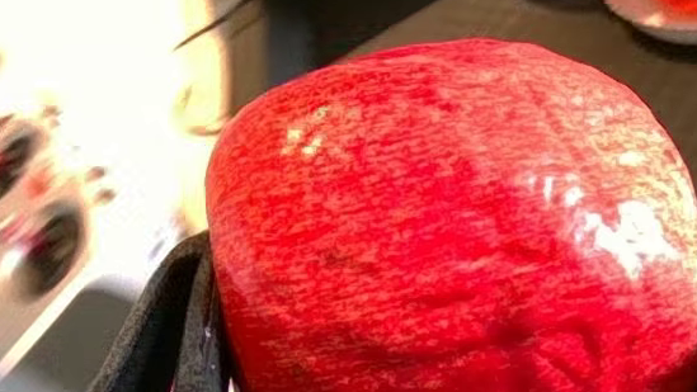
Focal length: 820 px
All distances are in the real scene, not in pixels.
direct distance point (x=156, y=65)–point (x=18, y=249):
8.3 inches
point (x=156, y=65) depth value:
23.4 inches
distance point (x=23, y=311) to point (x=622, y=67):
11.8 inches
